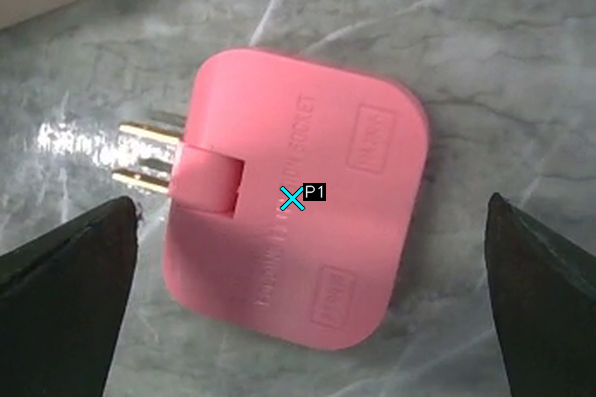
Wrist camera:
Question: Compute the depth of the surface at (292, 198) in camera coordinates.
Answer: 0.15 m

